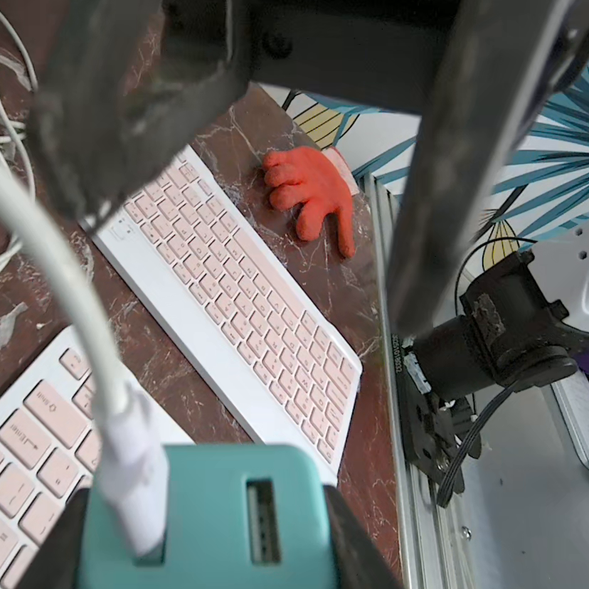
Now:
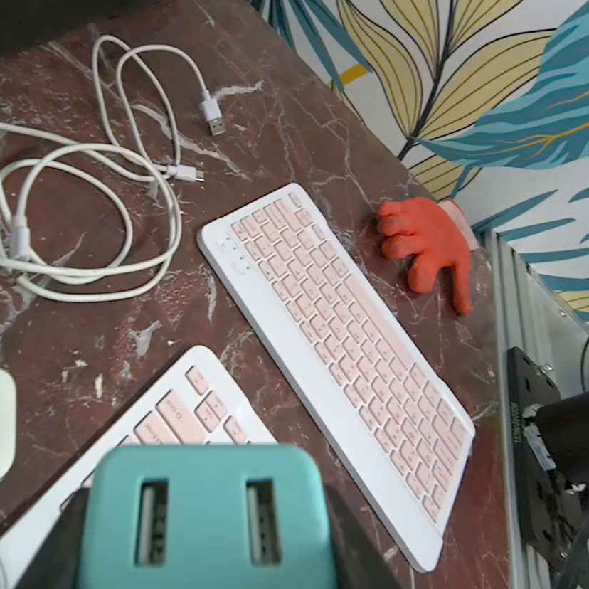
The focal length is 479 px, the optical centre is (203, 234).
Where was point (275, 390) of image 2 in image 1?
[165, 360]
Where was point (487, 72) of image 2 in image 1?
hidden
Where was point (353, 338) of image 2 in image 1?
[245, 293]
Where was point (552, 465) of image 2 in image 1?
[428, 388]
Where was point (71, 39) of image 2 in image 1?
out of view
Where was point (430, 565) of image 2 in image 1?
hidden
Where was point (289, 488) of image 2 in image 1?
moved
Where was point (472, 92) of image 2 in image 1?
hidden
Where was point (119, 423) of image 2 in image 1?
out of view
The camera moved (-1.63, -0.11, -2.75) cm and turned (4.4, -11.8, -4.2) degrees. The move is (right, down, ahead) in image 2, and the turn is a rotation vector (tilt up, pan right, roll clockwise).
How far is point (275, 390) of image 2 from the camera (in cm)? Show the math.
Match in image 1: (165, 360)
Lens distortion: small, but non-square pixels can throw off triangulation
Depth by eye ≈ 30.3 cm
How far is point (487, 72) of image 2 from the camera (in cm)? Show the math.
Match in image 1: hidden, so can't triangulate
Depth by eye ≈ 58.9 cm
